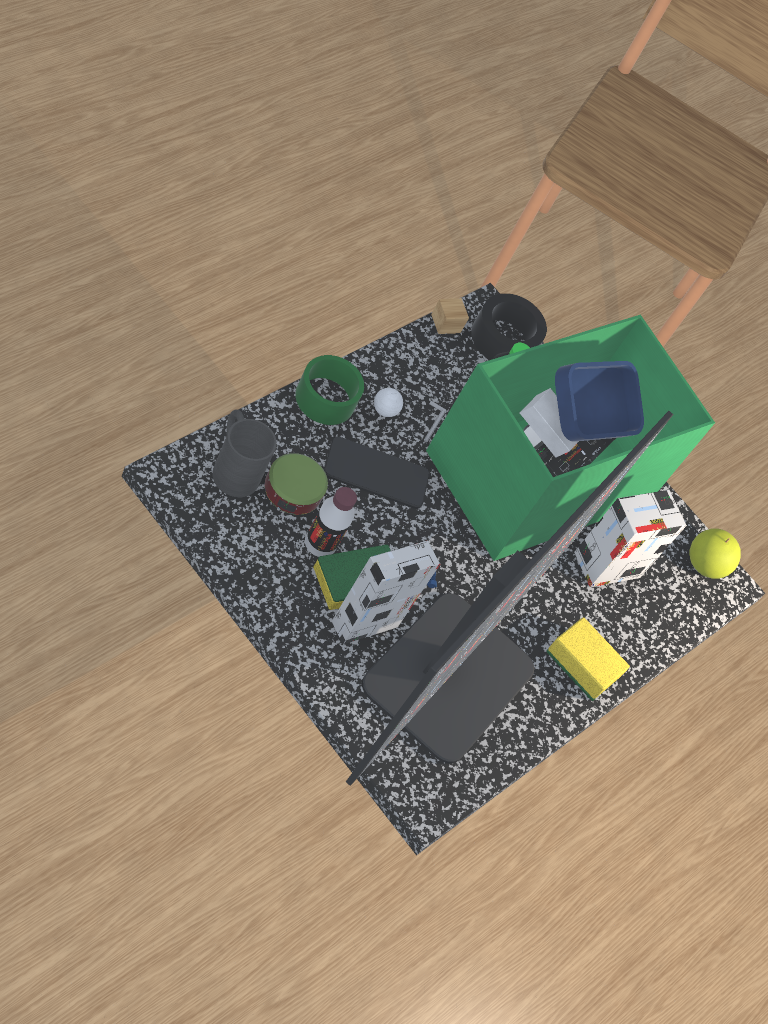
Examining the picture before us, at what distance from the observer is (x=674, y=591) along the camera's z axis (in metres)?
2.48

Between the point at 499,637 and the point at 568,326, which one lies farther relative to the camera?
the point at 568,326

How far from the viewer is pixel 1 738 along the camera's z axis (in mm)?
2882

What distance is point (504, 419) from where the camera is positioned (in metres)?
2.28

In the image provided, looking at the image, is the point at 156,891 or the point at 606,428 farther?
the point at 156,891

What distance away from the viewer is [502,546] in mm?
2373

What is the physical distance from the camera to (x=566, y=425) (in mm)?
2328

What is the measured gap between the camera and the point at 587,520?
2246mm

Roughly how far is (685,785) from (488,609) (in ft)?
5.03

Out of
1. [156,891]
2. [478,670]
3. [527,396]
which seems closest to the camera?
[478,670]

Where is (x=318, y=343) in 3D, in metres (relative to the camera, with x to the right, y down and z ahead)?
(-0.140, -0.359, 3.555)

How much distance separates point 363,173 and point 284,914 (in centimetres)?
178.1

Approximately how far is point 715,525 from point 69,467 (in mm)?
1399

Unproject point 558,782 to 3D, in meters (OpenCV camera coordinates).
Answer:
(0.333, 0.516, 3.177)

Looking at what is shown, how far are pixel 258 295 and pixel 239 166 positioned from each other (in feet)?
1.20

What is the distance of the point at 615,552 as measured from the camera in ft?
7.73

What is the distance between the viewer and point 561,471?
2.38m
